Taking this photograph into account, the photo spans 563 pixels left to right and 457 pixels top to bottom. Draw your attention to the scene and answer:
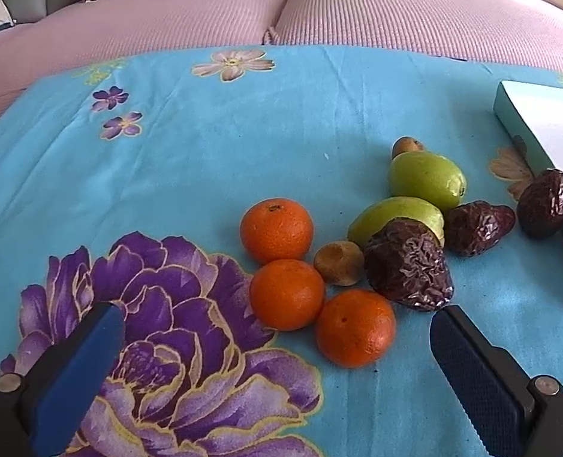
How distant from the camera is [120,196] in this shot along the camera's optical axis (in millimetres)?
240

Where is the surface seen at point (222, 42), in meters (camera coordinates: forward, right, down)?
(0.467, -0.084, -0.262)

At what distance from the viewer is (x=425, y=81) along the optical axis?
326 mm

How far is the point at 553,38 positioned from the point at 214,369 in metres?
0.657

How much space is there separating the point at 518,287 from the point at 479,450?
0.095 m

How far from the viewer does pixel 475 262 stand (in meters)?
0.192

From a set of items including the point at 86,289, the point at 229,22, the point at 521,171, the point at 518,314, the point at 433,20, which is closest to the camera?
the point at 518,314

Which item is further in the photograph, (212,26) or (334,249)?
(212,26)

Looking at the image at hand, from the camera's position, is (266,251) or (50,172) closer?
(266,251)

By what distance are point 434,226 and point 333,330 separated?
0.078m

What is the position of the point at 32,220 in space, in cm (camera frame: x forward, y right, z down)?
(22.5, -18.2, -0.2)

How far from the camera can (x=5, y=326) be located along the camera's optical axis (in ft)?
0.556

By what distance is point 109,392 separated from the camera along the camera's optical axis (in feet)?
0.492

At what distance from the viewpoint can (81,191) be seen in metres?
0.244

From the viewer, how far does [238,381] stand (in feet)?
0.515

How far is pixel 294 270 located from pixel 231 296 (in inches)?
1.62

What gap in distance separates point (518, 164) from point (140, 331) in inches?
11.43

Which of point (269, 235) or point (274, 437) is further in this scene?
point (269, 235)

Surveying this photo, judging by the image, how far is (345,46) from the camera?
380 mm

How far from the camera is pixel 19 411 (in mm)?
57

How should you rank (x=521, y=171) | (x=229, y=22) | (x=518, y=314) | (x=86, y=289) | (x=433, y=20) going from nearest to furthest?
(x=518, y=314)
(x=86, y=289)
(x=521, y=171)
(x=433, y=20)
(x=229, y=22)

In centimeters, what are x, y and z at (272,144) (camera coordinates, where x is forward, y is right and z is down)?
(27.0, -0.7, -6.3)

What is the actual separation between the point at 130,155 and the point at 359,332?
21.9 cm
